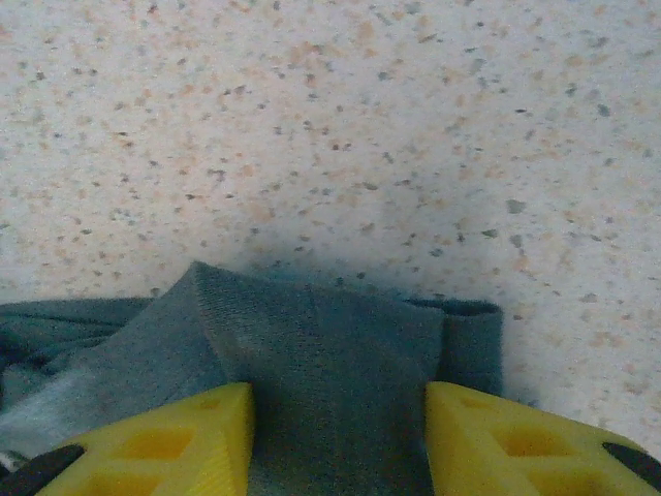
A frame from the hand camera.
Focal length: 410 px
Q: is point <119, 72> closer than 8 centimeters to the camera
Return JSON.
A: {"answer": false}
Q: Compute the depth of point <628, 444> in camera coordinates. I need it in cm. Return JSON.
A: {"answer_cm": 6.3}
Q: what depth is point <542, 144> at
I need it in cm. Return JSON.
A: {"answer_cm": 9.9}
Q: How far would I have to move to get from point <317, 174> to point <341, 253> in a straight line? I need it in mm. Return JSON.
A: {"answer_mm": 23}
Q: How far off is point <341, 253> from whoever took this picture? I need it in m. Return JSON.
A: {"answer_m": 0.114}
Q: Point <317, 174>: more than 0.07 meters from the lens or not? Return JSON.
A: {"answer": true}
